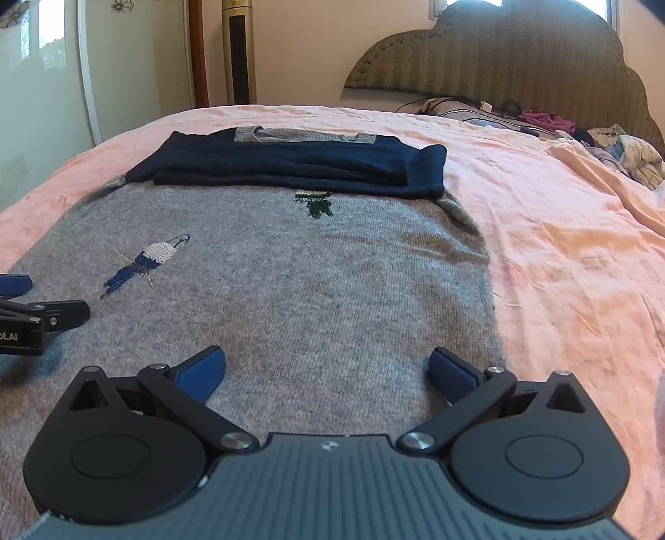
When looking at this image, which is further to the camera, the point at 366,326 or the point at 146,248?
the point at 146,248

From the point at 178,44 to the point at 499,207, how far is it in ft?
5.20

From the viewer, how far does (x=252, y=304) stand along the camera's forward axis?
17.0 cm

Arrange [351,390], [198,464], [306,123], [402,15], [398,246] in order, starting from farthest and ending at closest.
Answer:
[402,15]
[306,123]
[398,246]
[351,390]
[198,464]

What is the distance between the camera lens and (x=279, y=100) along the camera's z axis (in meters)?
1.32

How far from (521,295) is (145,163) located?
1.459 ft

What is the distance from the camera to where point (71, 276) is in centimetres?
18.6

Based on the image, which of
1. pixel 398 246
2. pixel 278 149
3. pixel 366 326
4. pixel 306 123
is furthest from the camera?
pixel 306 123

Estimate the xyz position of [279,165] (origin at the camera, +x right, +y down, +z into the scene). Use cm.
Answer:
(-5.1, -11.7, 30.7)

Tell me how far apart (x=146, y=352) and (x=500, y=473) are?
0.16 m

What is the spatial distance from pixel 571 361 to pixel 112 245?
0.34m

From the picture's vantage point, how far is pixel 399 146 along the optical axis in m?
0.38

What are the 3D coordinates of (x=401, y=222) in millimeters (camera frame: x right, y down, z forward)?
(57, -43, 237)

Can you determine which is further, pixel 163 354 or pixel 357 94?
pixel 357 94

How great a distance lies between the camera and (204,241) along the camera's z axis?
0.714ft

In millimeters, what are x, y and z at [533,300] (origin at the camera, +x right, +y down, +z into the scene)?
(134, 14, 170)

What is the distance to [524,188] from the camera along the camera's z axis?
1.015ft

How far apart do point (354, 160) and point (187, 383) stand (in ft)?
0.91

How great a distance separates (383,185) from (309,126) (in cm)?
27.4

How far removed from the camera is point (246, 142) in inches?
14.99

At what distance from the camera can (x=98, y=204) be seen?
27.8cm

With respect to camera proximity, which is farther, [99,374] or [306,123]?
[306,123]

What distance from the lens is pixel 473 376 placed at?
0.302 ft
